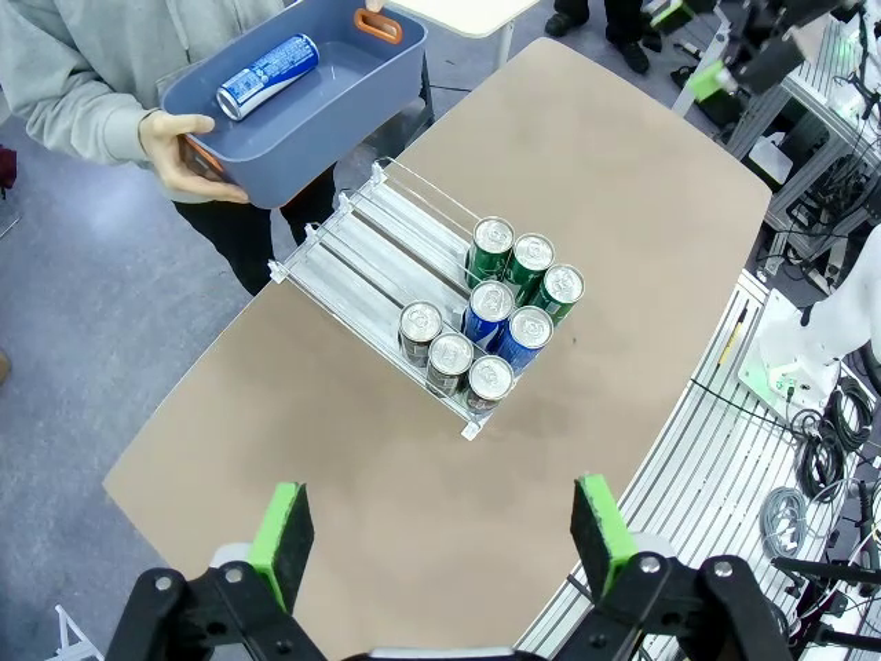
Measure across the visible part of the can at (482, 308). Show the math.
Real size ~ 4.7 cm
Opposite edges: (469, 300), (504, 323)
Size in pixels = sqrt((504 - 469)**2 + (323 - 300)**2) = 42 px
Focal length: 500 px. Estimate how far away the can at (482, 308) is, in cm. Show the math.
Distance from the camera = focal length * real size / size in pixels = 500 * 4.7 / 42 = 56.0 cm
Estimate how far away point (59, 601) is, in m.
1.20
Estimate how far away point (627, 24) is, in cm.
198.2
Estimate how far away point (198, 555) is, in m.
0.58
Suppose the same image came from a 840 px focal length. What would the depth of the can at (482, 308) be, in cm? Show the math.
Distance from the camera = focal length * real size / size in pixels = 840 * 4.7 / 42 = 94.0 cm
